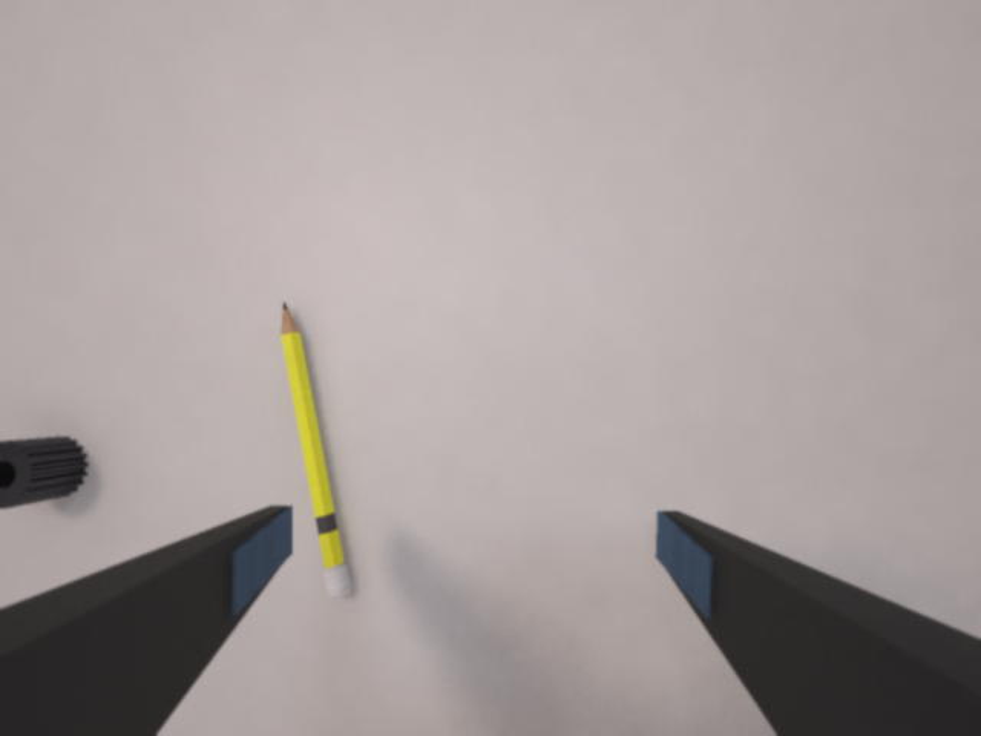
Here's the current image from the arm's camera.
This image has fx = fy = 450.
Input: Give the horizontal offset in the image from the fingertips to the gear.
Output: Should be 0.154m left.
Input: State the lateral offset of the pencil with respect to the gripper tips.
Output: Maybe 0.056m left.
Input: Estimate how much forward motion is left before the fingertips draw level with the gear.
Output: I'd say 0.039m.
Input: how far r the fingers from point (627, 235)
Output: Distance is 0.108m.
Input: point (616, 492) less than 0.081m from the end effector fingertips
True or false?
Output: true
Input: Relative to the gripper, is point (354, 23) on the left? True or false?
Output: true
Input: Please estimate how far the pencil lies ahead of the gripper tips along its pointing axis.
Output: Still 0.035m.
